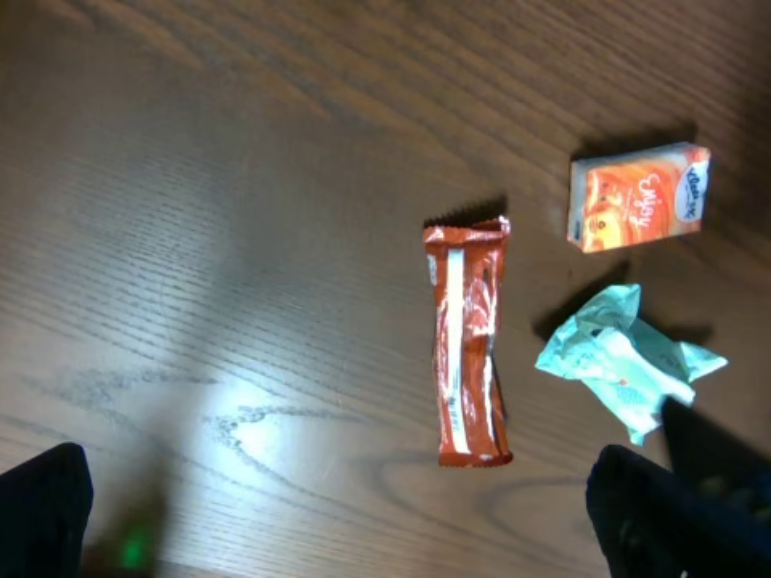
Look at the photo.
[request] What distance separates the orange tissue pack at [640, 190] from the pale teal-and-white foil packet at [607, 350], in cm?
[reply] Around 9.7 centimeters.
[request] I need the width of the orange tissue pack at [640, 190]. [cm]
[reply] Around 5.2 centimeters.
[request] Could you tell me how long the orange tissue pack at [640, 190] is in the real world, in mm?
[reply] Around 76 millimeters.
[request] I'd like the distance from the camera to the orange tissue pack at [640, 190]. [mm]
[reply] Around 294 millimeters.
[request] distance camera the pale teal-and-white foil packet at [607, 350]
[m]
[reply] Around 0.317 meters.
